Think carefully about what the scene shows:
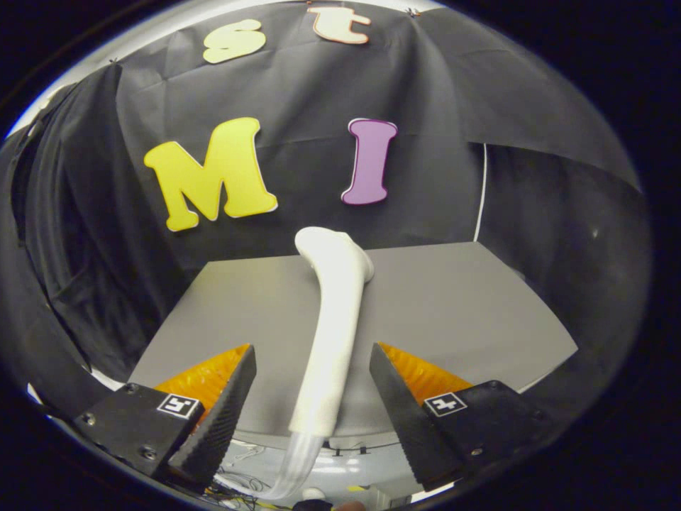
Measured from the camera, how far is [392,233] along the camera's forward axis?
0.778m

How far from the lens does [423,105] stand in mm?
550

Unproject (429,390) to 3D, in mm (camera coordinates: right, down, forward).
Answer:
(42, 69, 83)

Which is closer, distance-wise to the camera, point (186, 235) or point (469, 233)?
point (186, 235)

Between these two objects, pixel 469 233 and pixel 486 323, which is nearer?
pixel 486 323

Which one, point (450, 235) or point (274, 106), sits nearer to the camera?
point (274, 106)

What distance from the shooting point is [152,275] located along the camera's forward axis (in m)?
0.269

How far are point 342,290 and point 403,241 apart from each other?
61.4 centimetres

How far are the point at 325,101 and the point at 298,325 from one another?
64.8cm

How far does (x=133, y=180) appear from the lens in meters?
0.209

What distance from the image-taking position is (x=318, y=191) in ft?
2.158

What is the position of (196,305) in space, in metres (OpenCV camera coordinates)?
(-0.215, 0.086, 0.295)

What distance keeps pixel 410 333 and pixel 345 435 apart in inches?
5.70

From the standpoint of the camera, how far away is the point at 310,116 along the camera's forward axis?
0.537m

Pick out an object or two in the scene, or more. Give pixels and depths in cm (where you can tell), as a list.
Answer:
- dark cloth [61, 213]
- thin white cord [482, 191]
- white garment steamer wand [332, 326]: 20.1 cm
- clear ribbed hose [298, 465]
- grey table [458, 305]: 27.5 cm

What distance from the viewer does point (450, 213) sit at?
2.475 ft

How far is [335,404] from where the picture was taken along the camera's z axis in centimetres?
14.5

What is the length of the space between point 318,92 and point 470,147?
524 millimetres
